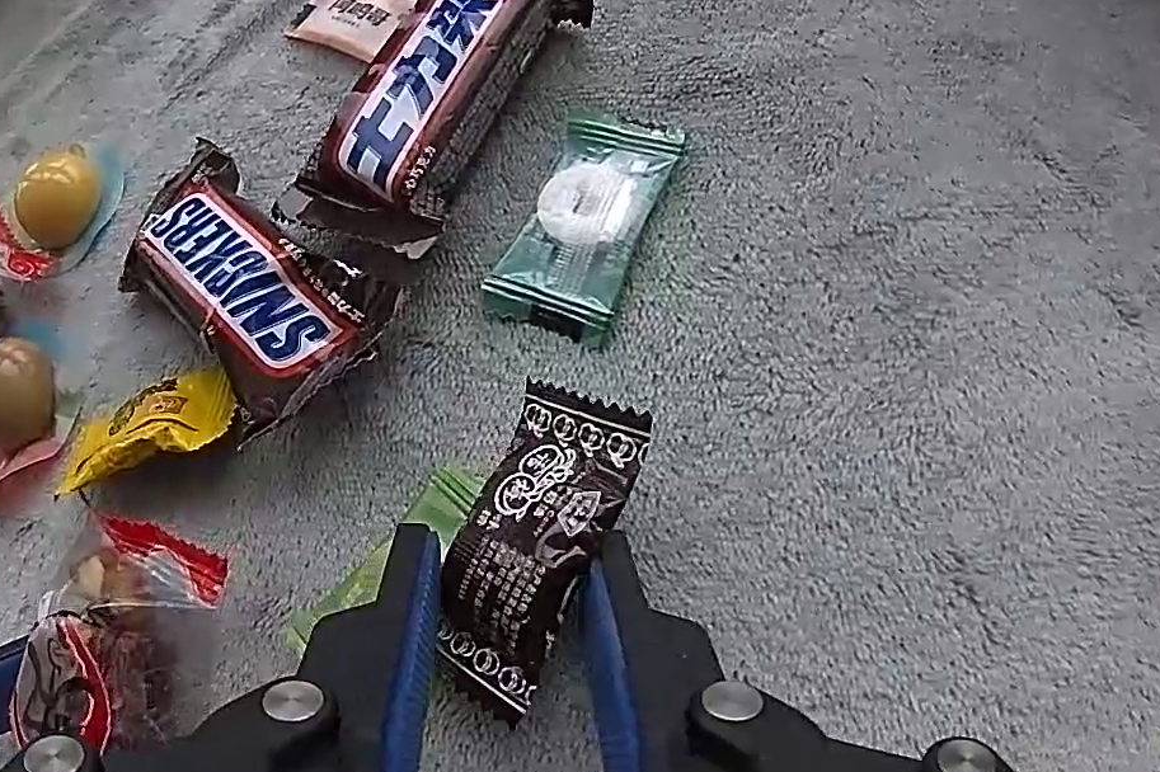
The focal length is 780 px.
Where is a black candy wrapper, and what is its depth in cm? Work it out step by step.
Position in the image: (562, 483)
Edges: (463, 682), (597, 401)
Apparent size = √((597 − 463)² + (682 − 401)²) = 311 px
Physical size ≈ 5.0 cm
Distance from the camera = focal length × physical size ÷ apparent size = 780 × 5.0 ÷ 311 = 12.5 cm
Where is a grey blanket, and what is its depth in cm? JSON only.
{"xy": [1070, 437], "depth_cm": 10.6}
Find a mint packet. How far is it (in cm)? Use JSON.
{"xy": [562, 271], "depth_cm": 14.0}
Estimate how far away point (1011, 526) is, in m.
0.105
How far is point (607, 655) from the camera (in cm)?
9.1
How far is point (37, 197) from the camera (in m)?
0.180
